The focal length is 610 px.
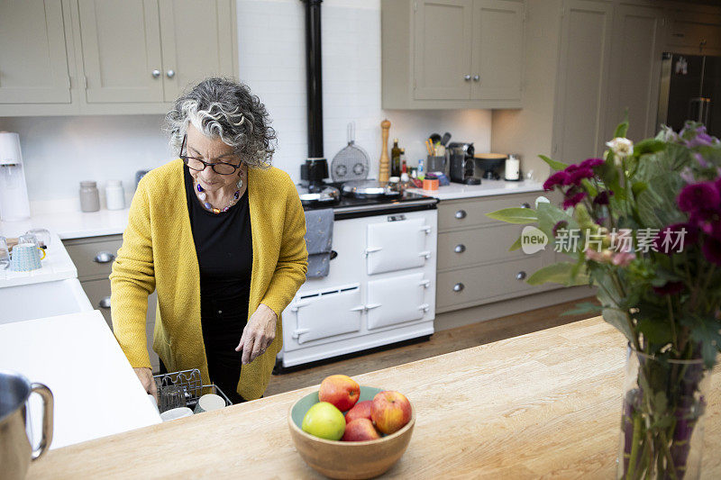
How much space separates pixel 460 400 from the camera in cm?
126

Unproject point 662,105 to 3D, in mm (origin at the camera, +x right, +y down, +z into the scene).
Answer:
(2395, -1064, 4812)

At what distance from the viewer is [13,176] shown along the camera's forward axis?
307 centimetres

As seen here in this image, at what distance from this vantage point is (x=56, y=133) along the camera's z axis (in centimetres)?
332

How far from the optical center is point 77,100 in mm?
2984

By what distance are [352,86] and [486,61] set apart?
955 mm

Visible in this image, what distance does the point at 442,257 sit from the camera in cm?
396

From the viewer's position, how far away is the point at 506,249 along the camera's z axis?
423cm

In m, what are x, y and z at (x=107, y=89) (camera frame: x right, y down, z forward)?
(-1.26, -0.75, 3.04)

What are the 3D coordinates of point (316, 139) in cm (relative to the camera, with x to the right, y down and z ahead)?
(-28, -64, 387)

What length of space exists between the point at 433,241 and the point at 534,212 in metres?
2.93

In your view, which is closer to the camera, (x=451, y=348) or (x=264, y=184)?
(x=264, y=184)

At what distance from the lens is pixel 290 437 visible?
1104mm

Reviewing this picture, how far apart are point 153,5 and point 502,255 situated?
2.68 meters

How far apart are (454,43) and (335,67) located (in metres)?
0.81

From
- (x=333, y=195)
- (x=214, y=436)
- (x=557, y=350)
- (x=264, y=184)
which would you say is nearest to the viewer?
(x=214, y=436)

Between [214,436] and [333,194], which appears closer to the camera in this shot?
[214,436]

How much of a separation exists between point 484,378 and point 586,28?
3693 mm

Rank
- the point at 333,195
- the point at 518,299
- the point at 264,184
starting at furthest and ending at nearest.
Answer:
the point at 518,299 > the point at 333,195 > the point at 264,184

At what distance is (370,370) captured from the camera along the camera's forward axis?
353 centimetres

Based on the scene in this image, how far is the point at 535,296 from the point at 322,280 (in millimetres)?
1917

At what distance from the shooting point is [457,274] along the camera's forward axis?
4055 mm

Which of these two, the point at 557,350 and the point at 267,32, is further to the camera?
the point at 267,32
